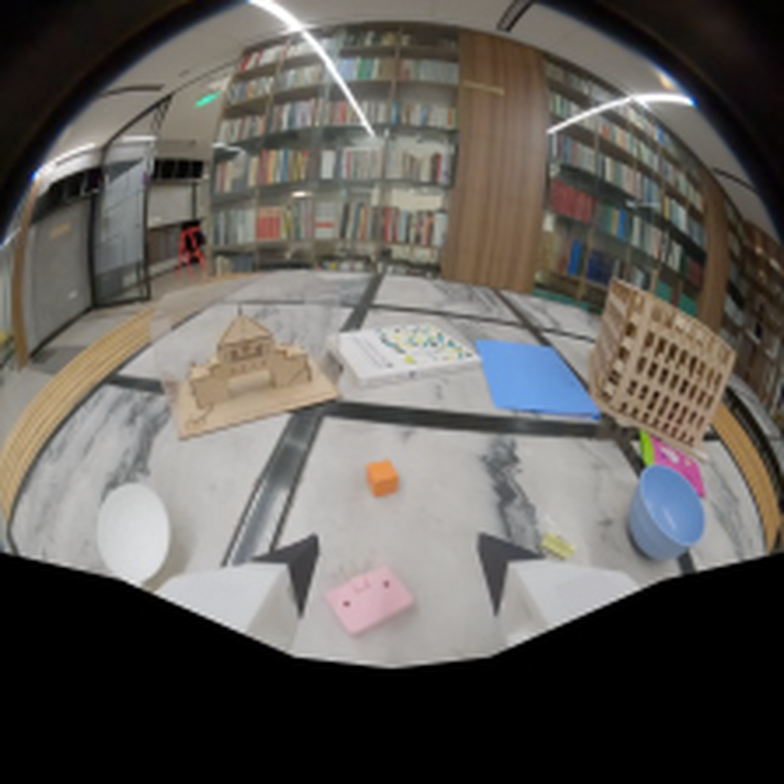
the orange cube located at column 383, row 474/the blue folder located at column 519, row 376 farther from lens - The blue folder.
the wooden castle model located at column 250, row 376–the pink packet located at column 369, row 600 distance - 36.8 centimetres.
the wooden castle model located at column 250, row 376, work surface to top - 13.8 centimetres.
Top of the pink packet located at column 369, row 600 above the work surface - 2.4 centimetres.
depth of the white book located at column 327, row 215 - 191.7 centimetres.
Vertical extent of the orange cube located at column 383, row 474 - 3.0 centimetres.
